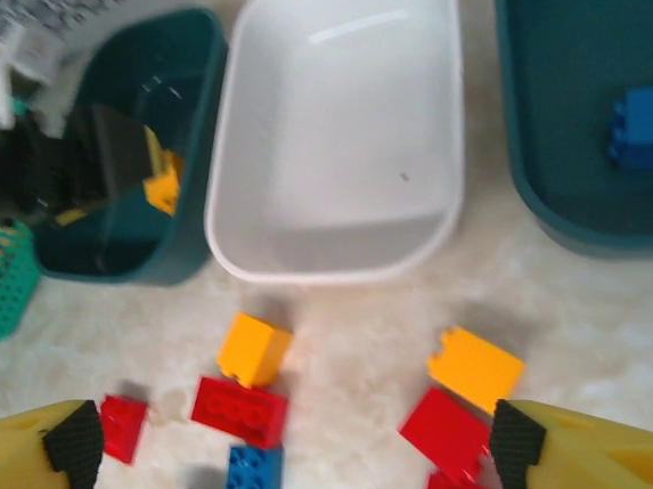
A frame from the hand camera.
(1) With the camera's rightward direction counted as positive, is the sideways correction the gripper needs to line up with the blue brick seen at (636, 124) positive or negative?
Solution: positive
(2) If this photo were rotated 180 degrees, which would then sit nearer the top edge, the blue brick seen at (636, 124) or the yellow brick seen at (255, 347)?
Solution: the yellow brick
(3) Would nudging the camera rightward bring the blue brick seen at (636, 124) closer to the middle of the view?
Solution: yes
